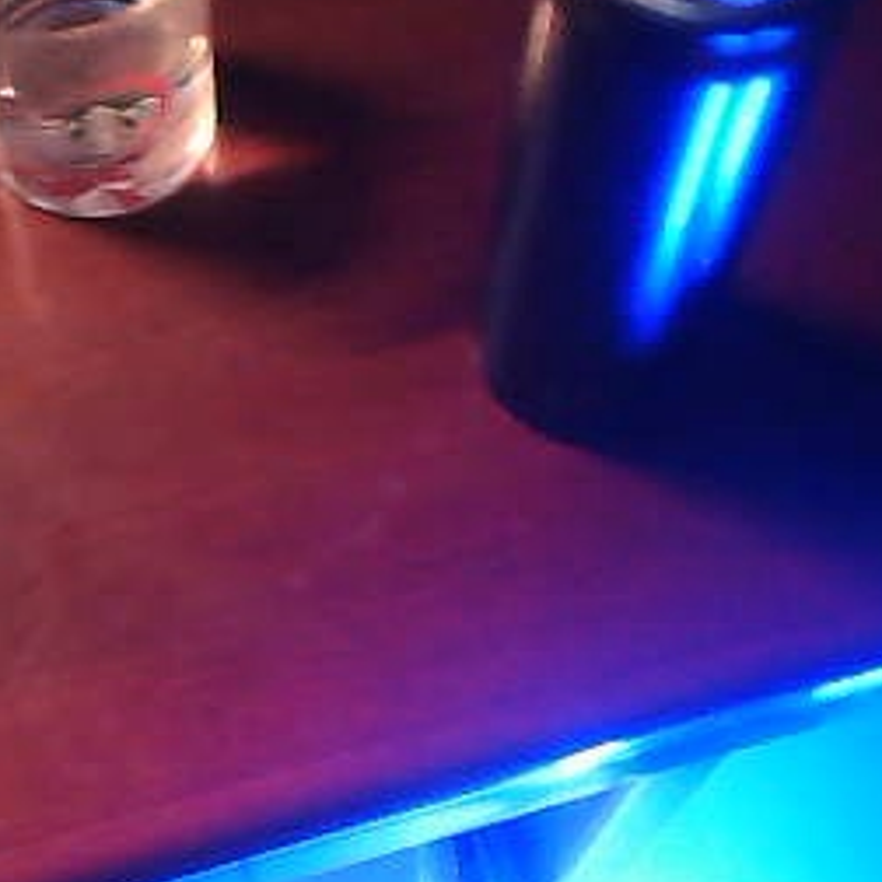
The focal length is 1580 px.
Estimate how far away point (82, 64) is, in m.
0.42
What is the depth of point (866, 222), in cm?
49.2
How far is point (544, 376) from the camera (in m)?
0.43
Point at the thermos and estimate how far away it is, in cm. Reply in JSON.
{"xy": [684, 99], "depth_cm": 31.9}
